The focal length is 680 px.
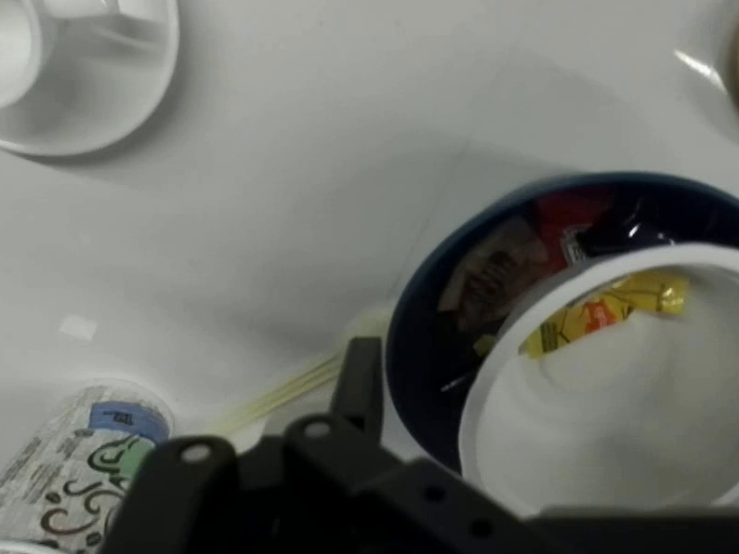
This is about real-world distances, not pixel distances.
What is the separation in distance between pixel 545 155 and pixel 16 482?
268 mm

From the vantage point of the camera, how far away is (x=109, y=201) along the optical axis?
32.8cm

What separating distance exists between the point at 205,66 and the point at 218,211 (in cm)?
6.7

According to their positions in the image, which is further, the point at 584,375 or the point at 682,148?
the point at 584,375

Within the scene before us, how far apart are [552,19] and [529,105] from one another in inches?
1.43

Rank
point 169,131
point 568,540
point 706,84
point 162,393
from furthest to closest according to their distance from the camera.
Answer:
1. point 162,393
2. point 169,131
3. point 706,84
4. point 568,540

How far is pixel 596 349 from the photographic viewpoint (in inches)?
12.63

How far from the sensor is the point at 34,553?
26.6cm

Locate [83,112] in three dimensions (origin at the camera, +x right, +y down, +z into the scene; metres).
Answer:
(-0.118, -0.069, 0.298)

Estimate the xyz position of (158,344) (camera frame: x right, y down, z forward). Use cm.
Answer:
(-10.9, 3.5, 36.9)

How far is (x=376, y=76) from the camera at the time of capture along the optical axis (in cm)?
28.8

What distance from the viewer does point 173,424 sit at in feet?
1.293

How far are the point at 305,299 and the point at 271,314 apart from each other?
0.020 m

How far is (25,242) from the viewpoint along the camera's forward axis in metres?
0.344

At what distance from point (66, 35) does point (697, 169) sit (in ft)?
0.889

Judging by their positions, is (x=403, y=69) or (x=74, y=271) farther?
(x=74, y=271)

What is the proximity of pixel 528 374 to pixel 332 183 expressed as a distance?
129 millimetres

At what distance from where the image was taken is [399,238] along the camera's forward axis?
1.072 feet

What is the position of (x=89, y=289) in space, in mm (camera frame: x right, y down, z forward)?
(-138, 6, 355)

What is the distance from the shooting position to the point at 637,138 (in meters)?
0.291

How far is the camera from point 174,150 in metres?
0.313

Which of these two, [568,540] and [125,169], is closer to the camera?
[568,540]

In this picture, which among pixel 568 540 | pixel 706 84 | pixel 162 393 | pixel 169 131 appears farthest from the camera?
pixel 162 393
